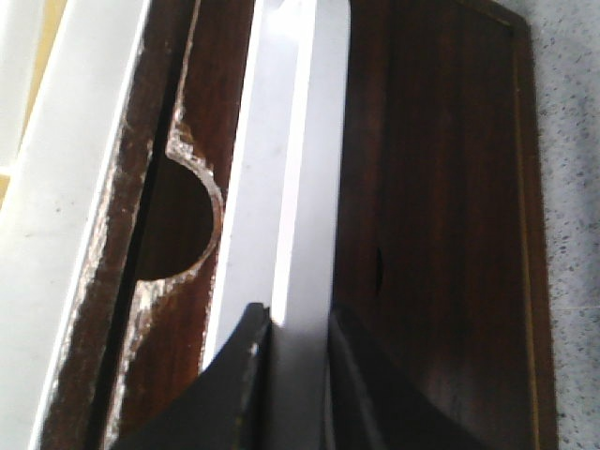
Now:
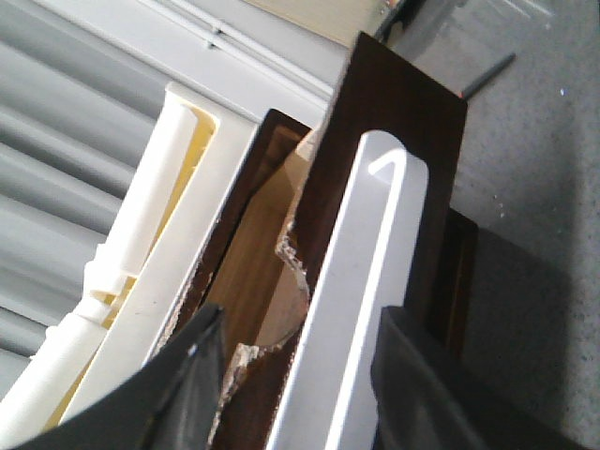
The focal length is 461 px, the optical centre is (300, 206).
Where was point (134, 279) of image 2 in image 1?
[7, 179]
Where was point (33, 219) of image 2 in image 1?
out of view
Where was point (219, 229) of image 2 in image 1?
[145, 67]
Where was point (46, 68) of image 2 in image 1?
out of view
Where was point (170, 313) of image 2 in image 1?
[92, 222]
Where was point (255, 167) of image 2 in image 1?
out of view
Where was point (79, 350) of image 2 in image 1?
out of view
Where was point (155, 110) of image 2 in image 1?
out of view
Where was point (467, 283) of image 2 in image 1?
[529, 100]
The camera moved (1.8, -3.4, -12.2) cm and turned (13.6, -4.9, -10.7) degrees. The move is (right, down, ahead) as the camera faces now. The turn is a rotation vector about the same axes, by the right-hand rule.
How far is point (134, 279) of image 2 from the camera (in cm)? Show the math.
In image 1: (7, 179)
Lens distortion: small
Without the rotation = (7, 179) rotated by (-13.6, 4.9, 10.7) degrees = (59, 239)
Parallax in x = 59 − 134 = -75 px
Pixels from centre = 59 − 300 = -241 px
Depth = (focal length × move right − pixels from centre × move ahead) ÷ parallax = (461 × 1.8 − (-241) × (-12.2)) ÷ (-75) = (829.8 − 2940.2) ÷ (-75) = -2110.4 ÷ (-75) = 28.1 cm
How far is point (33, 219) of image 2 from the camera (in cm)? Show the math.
In image 1: out of view, so can't triangulate
Depth by eye ≈ 77.2 cm
